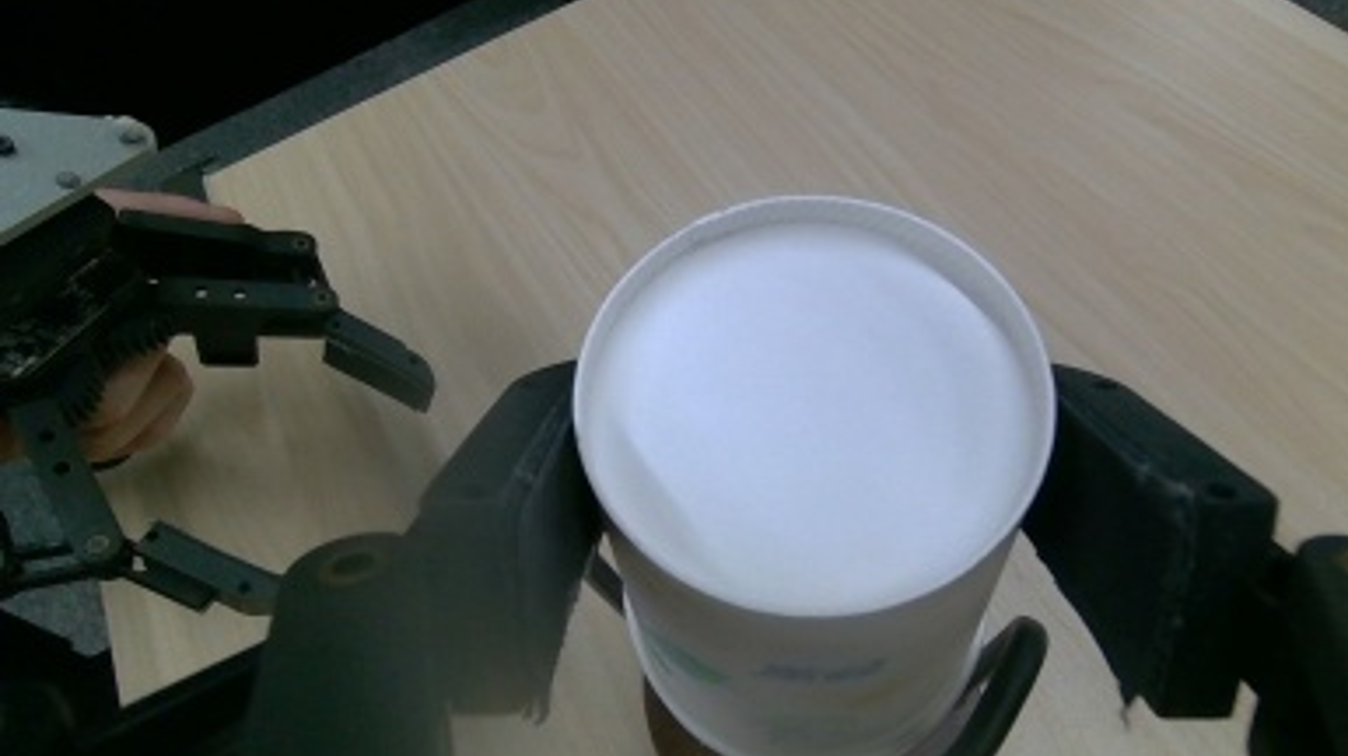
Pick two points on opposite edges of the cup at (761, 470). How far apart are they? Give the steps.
Real size ≈ 4.7 cm
Edges: (576, 403), (1004, 558)
Size in pixels = √((1004 - 576)² + (558 - 403)²) = 455 px
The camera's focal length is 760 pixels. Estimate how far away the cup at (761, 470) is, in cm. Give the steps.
Depth = focal length × real size / size in pixels = 760 × 4.7 / 455 = 7.9 cm
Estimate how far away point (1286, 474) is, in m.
0.270
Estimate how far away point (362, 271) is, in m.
0.354
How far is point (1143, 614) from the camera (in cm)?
7.4
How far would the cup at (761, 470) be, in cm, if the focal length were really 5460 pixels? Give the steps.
Depth = focal length × real size / size in pixels = 5460 × 4.7 / 455 = 56.4 cm
